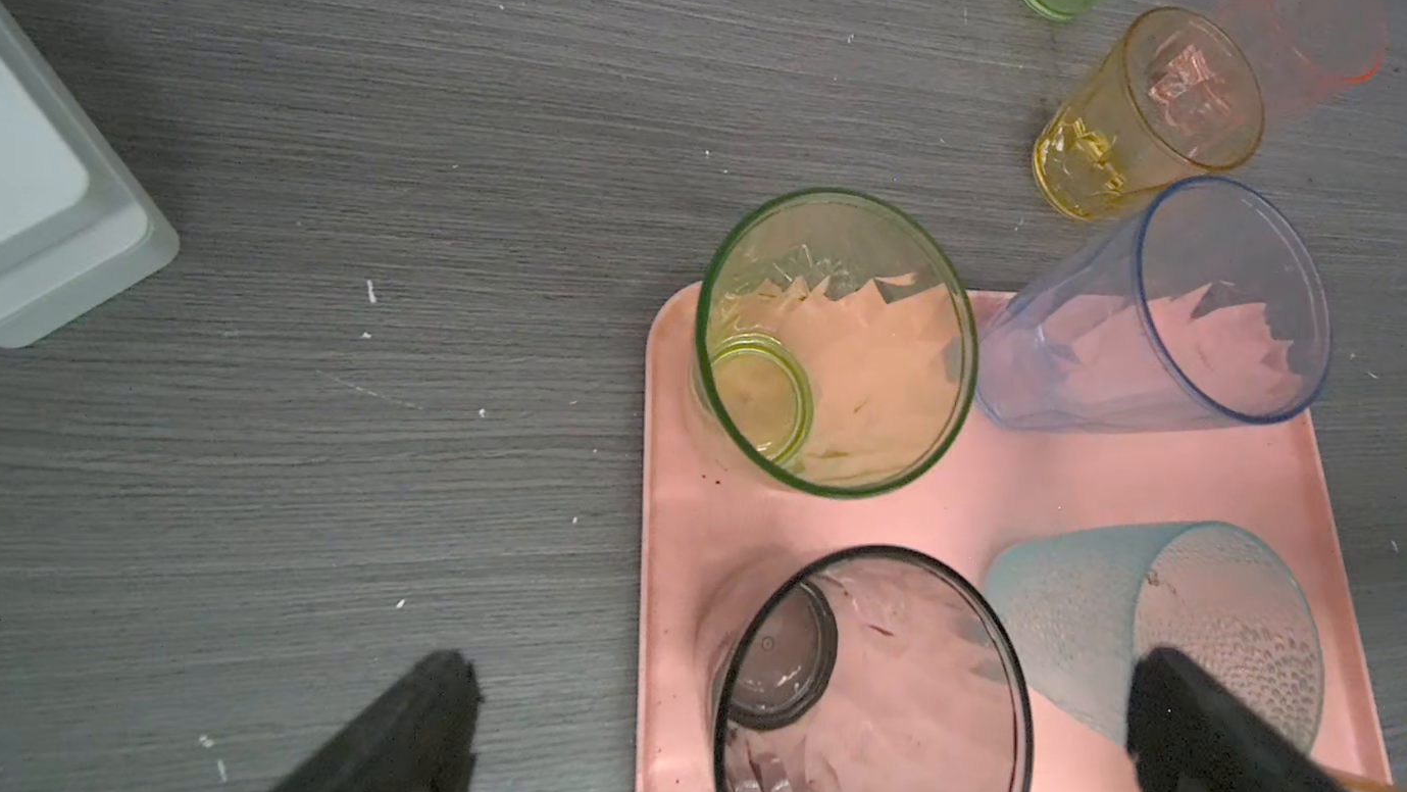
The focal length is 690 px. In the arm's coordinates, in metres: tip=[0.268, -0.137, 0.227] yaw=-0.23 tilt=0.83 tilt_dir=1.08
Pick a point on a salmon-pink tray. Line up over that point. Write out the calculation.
Salmon-pink tray: at (1013, 488)
Spot straight below the gripper: (651, 597)
Offset right in the image ≈ 0.178 m
Offset up in the image ≈ 0.045 m
Image right, in the arm's axes = (cos(yaw), sin(yaw)) = (cos(-0.23), sin(-0.23)) = (0.974, -0.228)
Image up, in the arm's axes = (-sin(yaw), cos(yaw)) = (0.228, 0.974)
Move = offset right × image right + offset up × image up = 0.178 × (0.974, -0.228) + 0.045 × (0.228, 0.974) = (0.184, 0.003) m
New position = tip + move = (0.268, -0.137) + (0.184, 0.003) = (0.452, -0.134) m
Length of the move = √(0.184² + 0.003²) = 0.184 m
Lined up before moving (within 0.02 m)? 0.184 ≥ 0.02, so no
